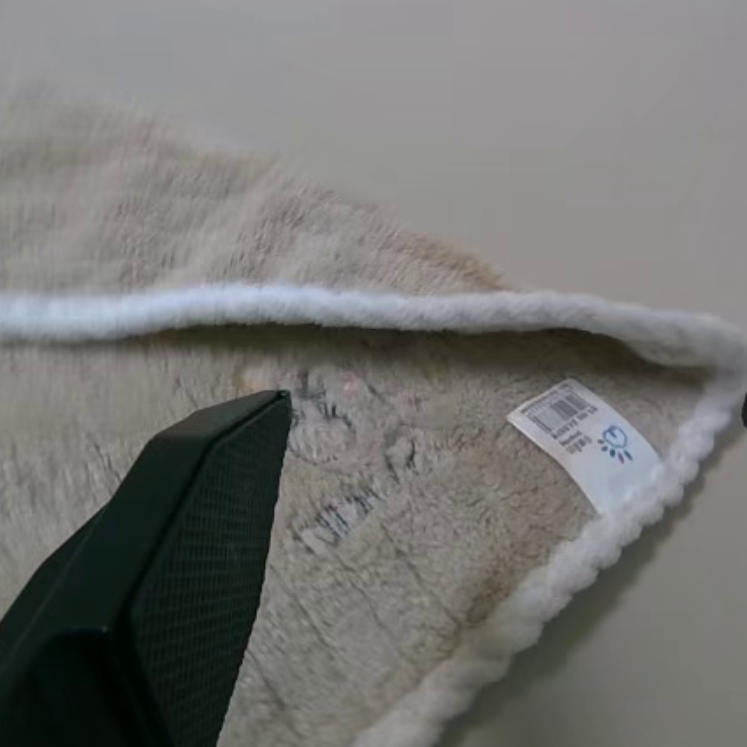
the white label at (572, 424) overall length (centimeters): 3.3
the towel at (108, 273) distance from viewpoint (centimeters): 18.4
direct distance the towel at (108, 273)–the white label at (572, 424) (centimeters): 12.8
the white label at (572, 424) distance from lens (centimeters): 17.4
